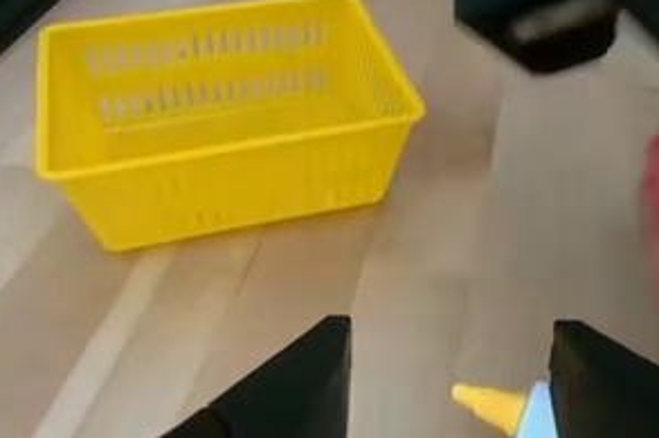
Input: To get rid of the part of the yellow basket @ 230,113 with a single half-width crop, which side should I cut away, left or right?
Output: left
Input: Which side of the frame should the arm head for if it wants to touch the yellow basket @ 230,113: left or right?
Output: left
